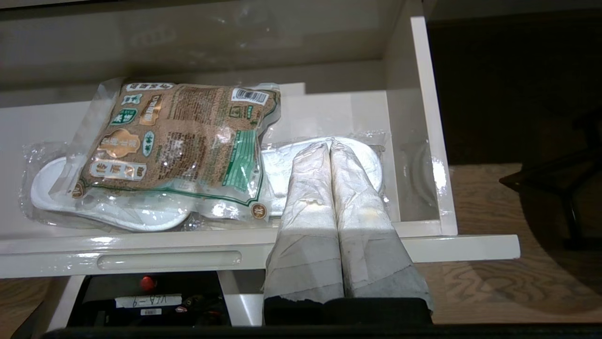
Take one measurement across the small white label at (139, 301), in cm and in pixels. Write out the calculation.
Actual size ≈ 13.2 cm
Opposite edges: (116, 303), (181, 299)
Apparent size = sqrt((181 - 116)^2 + (303 - 299)^2) = 65 px
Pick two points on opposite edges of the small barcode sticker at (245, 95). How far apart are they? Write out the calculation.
Actual size ≈ 5.4 cm
Opposite edges: (232, 94), (267, 99)
Apparent size = sqrt((267 - 232)^2 + (99 - 94)^2) = 35 px
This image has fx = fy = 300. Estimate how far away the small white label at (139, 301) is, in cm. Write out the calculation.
Depth = focal length * actual size / apparent size = 300 * 13.2 / 65 = 60.9 cm
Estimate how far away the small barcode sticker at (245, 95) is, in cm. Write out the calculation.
Depth = focal length * actual size / apparent size = 300 * 5.4 / 35 = 46.3 cm
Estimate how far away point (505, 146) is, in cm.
88.1
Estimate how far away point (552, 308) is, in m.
0.806
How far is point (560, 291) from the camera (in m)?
0.812
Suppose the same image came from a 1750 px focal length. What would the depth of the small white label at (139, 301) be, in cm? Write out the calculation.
Depth = focal length * actual size / apparent size = 1750 * 13.2 / 65 = 355.4 cm
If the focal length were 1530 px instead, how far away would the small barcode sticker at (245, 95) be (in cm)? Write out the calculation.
Depth = focal length * actual size / apparent size = 1530 * 5.4 / 35 = 236.1 cm
